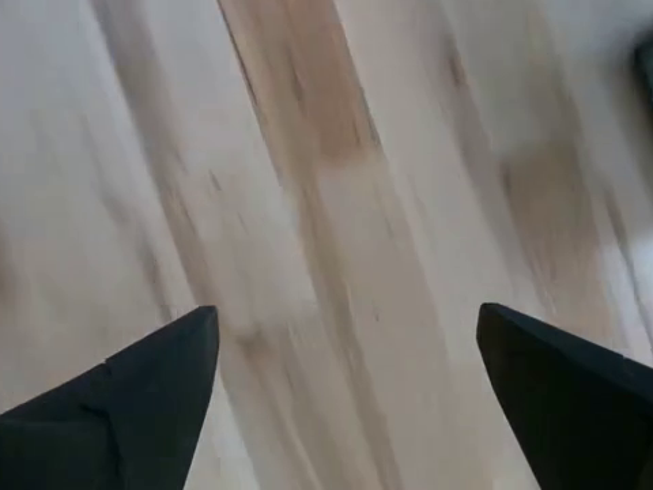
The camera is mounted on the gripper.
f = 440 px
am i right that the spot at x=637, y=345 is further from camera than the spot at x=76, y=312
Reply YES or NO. YES
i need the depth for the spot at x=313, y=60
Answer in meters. 0.174
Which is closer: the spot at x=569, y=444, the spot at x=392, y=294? spot at x=569, y=444
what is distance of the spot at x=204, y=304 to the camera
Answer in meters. 0.165
